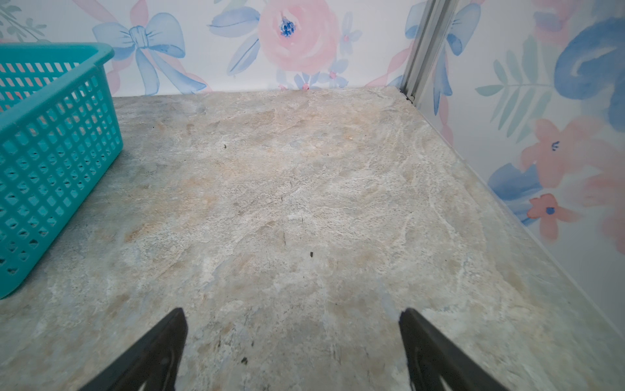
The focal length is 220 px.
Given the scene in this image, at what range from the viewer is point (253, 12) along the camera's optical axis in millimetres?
341

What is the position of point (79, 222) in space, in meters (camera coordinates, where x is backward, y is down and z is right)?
(-0.221, 0.026, -0.221)

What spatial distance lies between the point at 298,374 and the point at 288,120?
1.039 ft

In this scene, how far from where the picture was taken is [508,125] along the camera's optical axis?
0.921ft

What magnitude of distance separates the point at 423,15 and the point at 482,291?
0.400 metres

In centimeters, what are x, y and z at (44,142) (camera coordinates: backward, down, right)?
(-19.8, -4.5, -23.1)

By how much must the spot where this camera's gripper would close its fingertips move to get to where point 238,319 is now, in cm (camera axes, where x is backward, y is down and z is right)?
(-7.5, 3.9, -4.8)

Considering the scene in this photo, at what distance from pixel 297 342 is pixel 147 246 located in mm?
157

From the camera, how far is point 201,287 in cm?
18.4

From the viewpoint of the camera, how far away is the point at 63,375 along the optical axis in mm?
146

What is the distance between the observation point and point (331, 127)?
353 mm

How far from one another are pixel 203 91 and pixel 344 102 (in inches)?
10.30

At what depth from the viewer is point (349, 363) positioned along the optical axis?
154mm

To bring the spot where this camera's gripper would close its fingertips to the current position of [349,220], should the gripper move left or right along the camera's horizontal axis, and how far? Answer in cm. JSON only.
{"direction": "right", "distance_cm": 5.2}

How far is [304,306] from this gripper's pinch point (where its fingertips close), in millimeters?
89

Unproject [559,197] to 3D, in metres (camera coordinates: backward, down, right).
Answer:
(-0.231, 0.002, 0.273)

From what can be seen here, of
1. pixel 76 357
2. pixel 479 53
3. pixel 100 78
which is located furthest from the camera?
pixel 479 53

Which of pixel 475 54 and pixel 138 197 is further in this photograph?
pixel 475 54

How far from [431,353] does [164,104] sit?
481 mm

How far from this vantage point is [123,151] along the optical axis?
0.300 meters

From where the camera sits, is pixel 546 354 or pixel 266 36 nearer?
pixel 546 354

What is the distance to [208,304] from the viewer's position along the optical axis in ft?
0.579

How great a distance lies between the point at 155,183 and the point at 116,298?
0.124 meters

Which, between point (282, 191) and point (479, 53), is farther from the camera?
point (479, 53)

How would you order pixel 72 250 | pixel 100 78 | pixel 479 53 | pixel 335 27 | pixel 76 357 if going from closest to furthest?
1. pixel 76 357
2. pixel 72 250
3. pixel 100 78
4. pixel 479 53
5. pixel 335 27

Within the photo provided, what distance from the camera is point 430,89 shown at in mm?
409

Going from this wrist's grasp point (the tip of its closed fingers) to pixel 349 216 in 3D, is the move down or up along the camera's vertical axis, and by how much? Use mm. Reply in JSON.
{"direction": "up", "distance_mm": 29}
